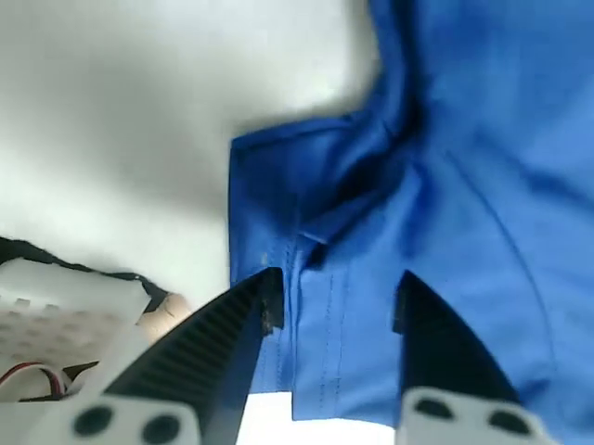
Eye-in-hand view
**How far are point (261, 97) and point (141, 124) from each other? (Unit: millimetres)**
37mm

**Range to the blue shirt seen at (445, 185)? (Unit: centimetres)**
12.1cm

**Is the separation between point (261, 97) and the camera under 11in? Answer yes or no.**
yes

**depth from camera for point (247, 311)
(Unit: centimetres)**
11.1cm

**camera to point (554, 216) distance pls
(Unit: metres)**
0.124m

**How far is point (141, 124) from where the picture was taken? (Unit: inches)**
4.9in

